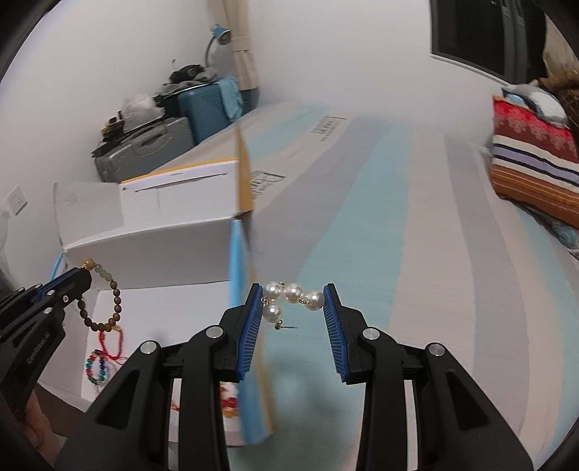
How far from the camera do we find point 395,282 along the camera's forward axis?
0.319 m

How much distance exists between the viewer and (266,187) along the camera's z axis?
55.2 centimetres

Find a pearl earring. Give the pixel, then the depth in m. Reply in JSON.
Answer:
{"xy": [290, 295], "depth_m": 0.120}

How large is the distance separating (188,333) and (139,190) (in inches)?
14.73

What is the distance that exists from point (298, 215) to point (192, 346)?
1.316 feet

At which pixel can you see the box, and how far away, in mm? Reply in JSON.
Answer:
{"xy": [152, 232], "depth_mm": 244}

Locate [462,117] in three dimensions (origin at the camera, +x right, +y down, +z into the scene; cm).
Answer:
(82.6, -58.3, 75.3)

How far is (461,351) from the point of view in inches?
8.54

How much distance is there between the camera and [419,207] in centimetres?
48.0

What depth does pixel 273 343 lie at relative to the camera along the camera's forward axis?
0.260 meters

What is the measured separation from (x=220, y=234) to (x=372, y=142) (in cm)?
73.2

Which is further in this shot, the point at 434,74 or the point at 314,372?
the point at 434,74

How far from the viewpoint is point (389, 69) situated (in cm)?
78.8

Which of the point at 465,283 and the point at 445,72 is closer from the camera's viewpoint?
the point at 465,283

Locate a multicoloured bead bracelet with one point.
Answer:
(96, 366)

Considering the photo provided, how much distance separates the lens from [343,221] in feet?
1.440

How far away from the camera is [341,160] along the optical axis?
0.666 m

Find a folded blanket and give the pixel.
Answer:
(536, 170)

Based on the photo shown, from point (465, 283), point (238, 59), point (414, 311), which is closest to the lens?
point (414, 311)

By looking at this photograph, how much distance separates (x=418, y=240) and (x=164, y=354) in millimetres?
439

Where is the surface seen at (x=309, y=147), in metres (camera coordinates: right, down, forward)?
(0.050, -0.316, 0.754)
